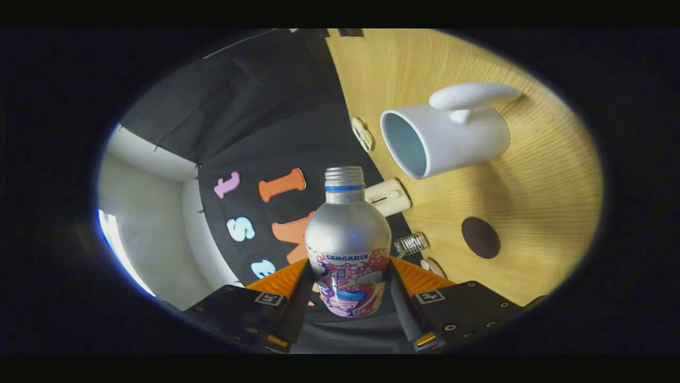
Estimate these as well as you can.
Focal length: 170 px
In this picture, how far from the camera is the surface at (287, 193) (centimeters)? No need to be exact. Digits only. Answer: 89
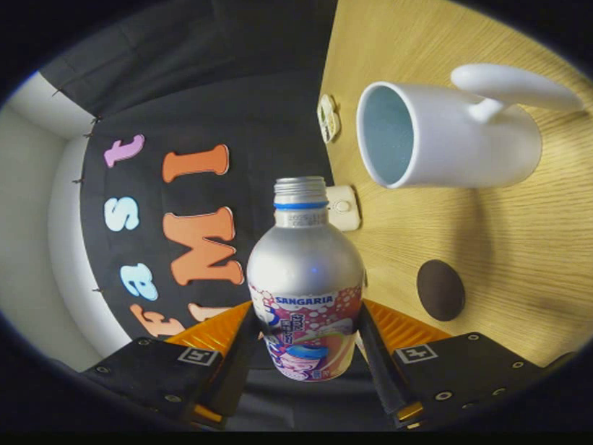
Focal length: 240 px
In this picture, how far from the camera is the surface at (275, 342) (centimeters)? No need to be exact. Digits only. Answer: 11
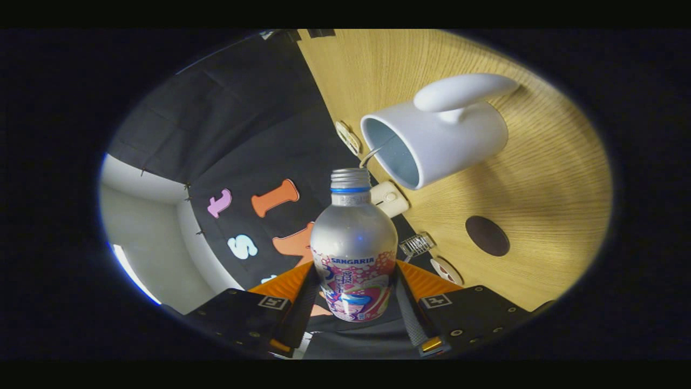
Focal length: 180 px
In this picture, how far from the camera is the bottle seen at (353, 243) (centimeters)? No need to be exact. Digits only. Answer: 10
